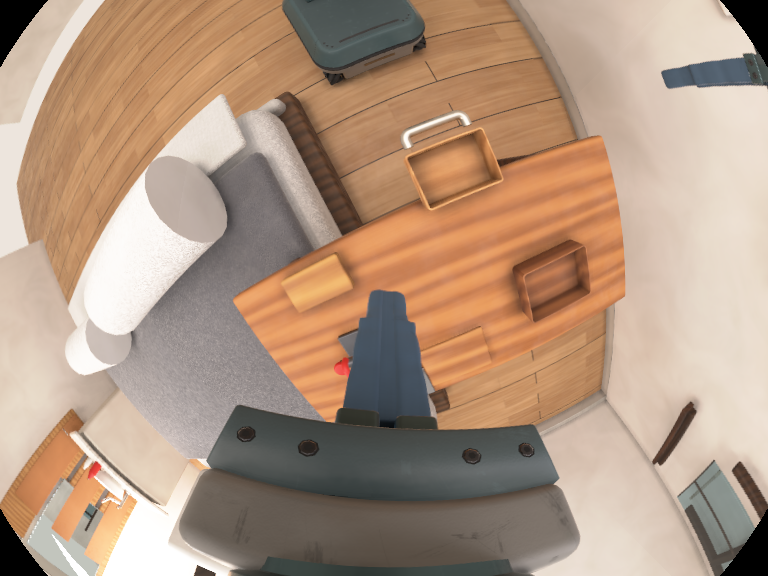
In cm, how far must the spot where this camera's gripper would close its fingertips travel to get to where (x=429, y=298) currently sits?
32.9

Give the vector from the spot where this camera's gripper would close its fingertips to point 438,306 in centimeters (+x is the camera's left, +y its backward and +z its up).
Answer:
(-10.1, -32.5, -2.5)

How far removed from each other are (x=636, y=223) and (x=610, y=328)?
0.858 metres

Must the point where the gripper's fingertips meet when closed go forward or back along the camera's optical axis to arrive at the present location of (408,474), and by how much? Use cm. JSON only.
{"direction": "back", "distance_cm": 12.2}

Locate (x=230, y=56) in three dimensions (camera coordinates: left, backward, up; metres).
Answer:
(0.795, -0.843, 1.200)

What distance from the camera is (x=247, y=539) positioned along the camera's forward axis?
0.087 ft

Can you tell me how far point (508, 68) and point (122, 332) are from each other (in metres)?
2.025

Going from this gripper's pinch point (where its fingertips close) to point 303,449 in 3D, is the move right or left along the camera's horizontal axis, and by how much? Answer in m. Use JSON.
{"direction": "left", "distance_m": 0.019}

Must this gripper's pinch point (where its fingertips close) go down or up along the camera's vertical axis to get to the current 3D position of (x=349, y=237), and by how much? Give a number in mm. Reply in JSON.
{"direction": "up", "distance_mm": 95}

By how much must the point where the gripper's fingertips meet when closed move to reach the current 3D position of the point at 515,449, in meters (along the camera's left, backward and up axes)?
(-0.031, 0.116, -0.030)

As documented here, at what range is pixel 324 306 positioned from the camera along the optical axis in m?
0.496

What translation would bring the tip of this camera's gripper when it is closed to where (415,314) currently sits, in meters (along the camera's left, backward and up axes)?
(-0.058, -0.332, -0.041)

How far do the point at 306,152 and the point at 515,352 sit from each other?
1.001 meters

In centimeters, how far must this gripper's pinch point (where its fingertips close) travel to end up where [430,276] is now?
31.5

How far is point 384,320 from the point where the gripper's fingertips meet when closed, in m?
0.039

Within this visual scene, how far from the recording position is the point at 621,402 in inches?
52.61

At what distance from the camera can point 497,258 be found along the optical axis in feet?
1.494

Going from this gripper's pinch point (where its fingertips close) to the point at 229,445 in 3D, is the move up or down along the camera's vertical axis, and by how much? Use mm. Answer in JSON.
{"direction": "down", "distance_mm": 26}

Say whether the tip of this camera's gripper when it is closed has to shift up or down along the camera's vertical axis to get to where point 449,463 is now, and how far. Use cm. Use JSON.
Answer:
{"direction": "down", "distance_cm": 2.9}

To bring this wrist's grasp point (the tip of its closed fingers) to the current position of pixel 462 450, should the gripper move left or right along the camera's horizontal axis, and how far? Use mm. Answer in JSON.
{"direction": "right", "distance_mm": 17}
